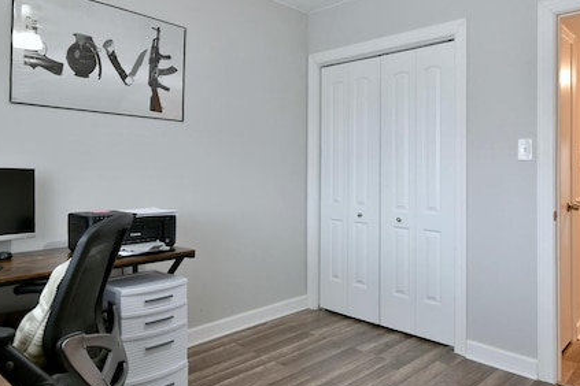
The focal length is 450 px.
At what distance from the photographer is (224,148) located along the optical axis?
341 cm

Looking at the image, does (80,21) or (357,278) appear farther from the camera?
(357,278)

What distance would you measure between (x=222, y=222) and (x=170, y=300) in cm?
107

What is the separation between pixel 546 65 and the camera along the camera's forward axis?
2.47 meters

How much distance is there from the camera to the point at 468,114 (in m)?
2.86

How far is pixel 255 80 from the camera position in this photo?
11.7 feet

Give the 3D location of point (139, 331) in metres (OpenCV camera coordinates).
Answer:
(-0.71, 0.66, 2.30)

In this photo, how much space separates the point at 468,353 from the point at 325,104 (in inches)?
86.8

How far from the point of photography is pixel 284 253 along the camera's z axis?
3866 mm

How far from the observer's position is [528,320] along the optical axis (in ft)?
8.66

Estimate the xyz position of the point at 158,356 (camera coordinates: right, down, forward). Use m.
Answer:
(-0.63, 0.79, 2.35)

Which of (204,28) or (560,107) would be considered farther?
(204,28)

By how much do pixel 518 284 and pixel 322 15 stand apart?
2605 millimetres

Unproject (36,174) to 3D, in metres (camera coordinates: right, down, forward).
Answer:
(-1.37, -0.11, 2.61)

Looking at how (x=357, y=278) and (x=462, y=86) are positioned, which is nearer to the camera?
(x=462, y=86)

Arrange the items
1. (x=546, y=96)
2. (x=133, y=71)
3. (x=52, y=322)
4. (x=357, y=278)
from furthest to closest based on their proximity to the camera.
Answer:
(x=357, y=278), (x=133, y=71), (x=546, y=96), (x=52, y=322)

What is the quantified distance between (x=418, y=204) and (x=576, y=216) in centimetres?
119

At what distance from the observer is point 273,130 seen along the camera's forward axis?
12.2 feet

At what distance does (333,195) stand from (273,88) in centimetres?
102

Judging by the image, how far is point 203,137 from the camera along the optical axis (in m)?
3.29

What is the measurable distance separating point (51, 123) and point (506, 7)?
2778mm

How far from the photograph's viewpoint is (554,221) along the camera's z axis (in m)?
2.51

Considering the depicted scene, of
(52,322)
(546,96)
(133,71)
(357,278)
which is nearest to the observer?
(52,322)
